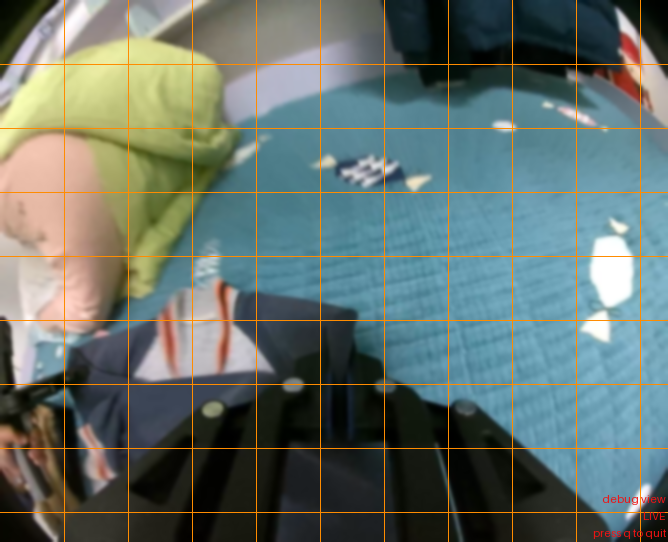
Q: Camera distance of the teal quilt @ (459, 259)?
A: 207mm
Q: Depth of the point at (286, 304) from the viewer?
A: 203mm
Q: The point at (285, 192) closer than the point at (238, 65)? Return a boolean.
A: True
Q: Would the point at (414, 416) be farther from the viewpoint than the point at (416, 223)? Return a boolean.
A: False
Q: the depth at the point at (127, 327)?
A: 302mm
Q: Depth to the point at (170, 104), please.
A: 276mm
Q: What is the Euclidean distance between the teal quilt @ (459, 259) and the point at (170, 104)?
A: 451mm
